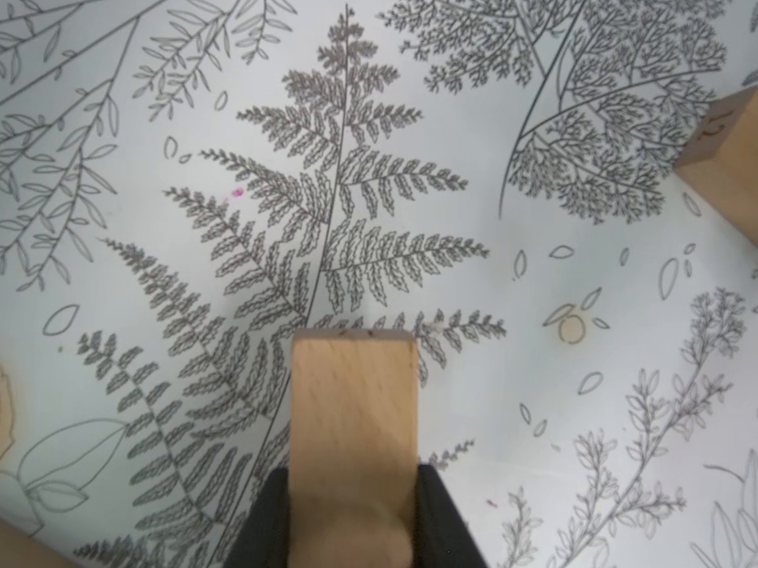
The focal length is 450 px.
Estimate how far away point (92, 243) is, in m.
0.108
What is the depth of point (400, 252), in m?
0.116
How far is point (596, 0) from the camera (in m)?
0.128
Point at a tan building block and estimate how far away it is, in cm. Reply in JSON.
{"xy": [354, 425], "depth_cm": 8.9}
